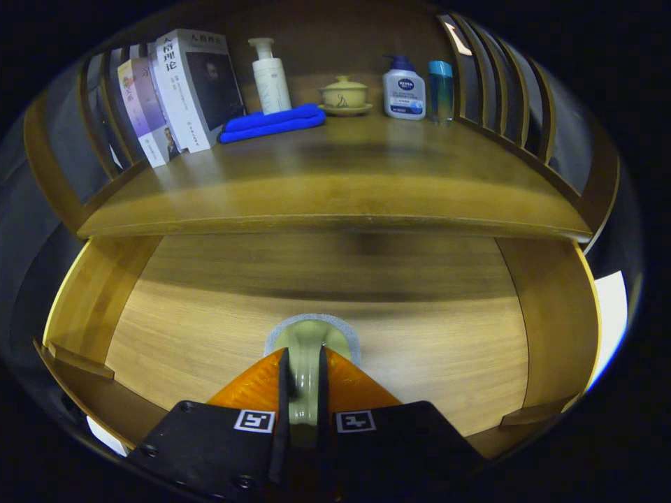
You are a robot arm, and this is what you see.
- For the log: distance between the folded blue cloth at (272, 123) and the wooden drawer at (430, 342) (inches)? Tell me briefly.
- Looks like 12.4 in.
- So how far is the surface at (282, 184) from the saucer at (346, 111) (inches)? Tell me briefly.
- 9.2 in or so.
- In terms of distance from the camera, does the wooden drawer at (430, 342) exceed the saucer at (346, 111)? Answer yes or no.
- No
